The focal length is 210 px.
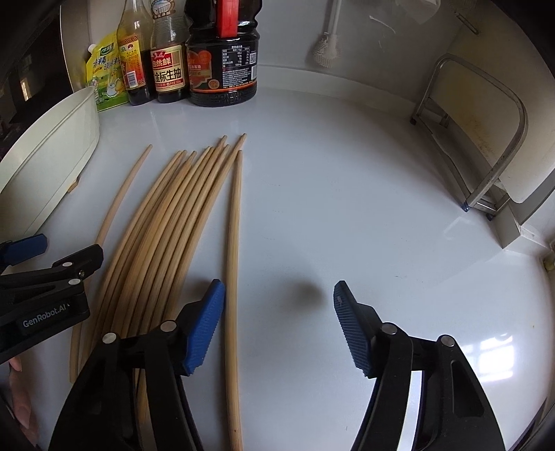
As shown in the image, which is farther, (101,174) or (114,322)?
(101,174)

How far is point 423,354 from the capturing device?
2.37 inches

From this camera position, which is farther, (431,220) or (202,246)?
(431,220)

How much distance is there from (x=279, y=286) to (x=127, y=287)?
101 millimetres

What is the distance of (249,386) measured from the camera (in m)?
0.096

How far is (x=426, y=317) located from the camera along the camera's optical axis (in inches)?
4.90

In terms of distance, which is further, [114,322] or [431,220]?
[431,220]

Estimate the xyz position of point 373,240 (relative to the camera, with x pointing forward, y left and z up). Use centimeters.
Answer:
(15.5, -7.3, -0.3)

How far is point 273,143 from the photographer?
20.6 centimetres

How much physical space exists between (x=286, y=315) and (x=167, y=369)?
8.1cm

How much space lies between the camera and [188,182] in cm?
16.3

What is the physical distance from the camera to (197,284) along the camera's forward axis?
0.409 feet

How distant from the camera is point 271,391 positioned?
9.6cm

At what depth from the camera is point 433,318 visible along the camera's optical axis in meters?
0.124

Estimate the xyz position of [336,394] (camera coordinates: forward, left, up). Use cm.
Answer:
(9.6, -3.4, -9.3)

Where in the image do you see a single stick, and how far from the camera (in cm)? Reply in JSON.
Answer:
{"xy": [233, 278], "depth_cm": 12.8}

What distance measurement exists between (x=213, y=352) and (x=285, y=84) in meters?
0.376

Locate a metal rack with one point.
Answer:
(486, 139)

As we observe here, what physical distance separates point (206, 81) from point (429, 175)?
0.312 m
